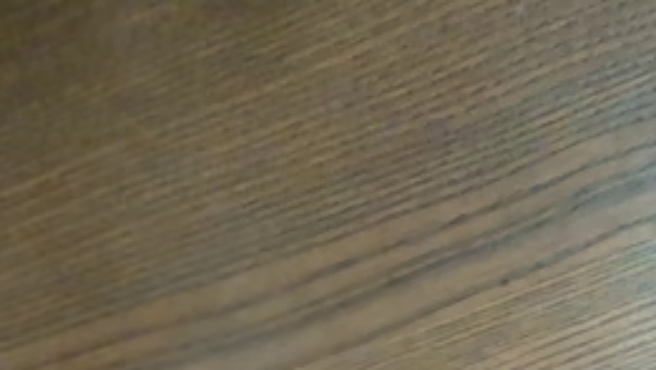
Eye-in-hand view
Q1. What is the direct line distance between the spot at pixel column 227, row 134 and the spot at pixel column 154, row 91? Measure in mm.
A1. 19

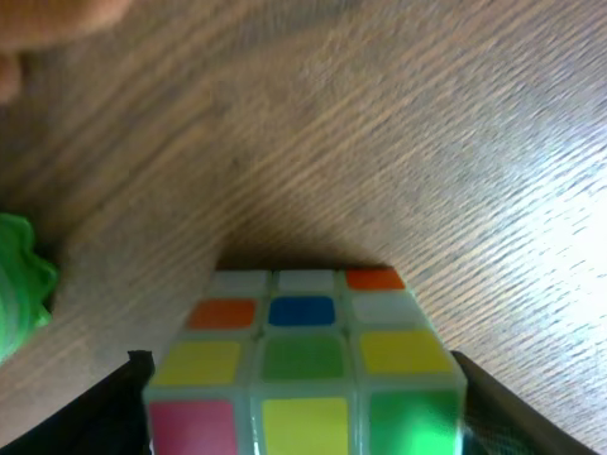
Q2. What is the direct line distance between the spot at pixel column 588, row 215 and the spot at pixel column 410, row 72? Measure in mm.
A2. 66

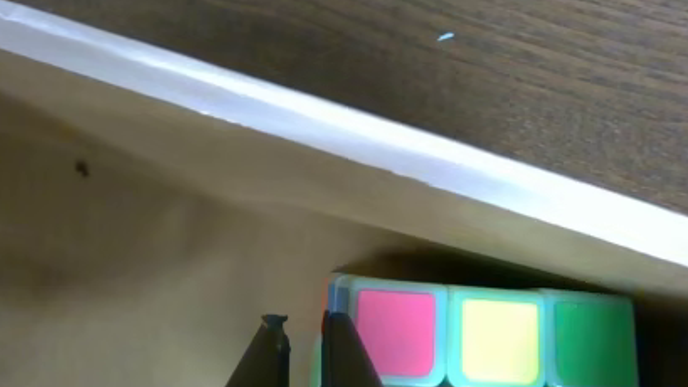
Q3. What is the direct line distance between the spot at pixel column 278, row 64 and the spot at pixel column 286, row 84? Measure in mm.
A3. 7

